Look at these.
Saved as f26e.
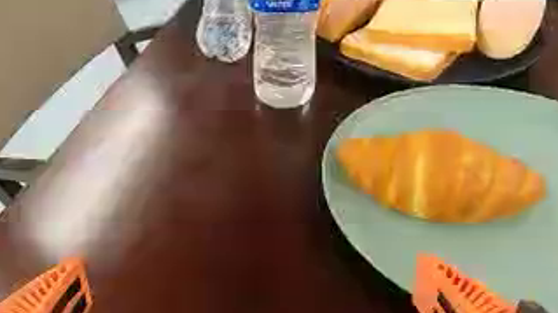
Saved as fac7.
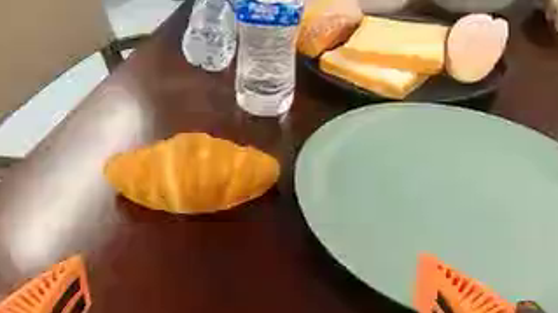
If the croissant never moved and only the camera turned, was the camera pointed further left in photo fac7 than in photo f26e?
no
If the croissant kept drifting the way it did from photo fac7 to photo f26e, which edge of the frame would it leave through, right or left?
right
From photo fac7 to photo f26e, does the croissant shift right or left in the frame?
right
